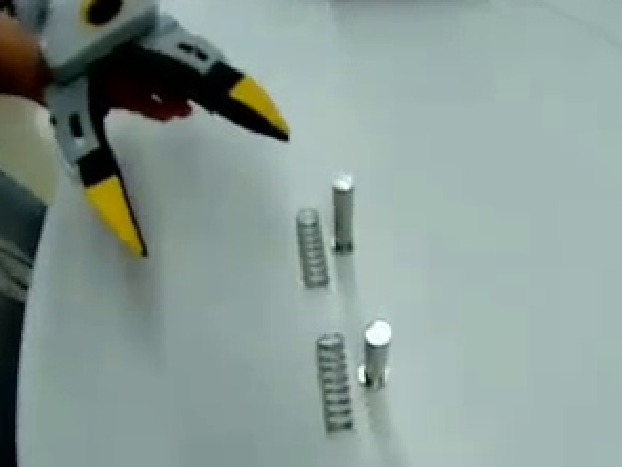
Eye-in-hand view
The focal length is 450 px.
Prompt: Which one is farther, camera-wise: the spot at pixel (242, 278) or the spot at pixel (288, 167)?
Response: The spot at pixel (288, 167)

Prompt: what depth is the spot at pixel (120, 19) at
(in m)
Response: ~0.231 metres

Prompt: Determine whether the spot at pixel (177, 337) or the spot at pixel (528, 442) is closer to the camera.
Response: The spot at pixel (528, 442)

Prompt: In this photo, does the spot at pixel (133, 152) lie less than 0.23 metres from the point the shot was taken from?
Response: No

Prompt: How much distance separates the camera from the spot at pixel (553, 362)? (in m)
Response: ~0.224 metres

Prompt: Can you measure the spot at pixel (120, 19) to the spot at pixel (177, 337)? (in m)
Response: ~0.194 metres

